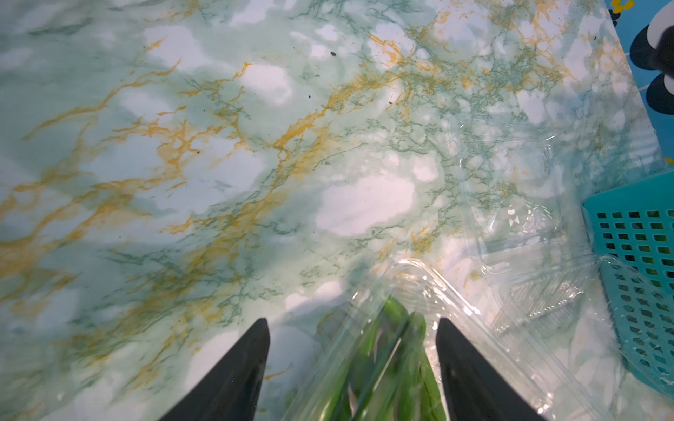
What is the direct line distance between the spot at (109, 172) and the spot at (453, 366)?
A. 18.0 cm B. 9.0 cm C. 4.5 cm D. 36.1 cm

A

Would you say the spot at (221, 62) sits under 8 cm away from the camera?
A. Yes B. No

B

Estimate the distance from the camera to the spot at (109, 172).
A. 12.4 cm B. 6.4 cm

A

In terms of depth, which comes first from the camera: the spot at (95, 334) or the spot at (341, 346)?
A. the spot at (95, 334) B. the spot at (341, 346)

A

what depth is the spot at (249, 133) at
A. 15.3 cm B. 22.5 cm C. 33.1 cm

A

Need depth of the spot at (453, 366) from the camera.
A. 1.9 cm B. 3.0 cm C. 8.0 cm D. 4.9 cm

C

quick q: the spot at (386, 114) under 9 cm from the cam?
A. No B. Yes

A

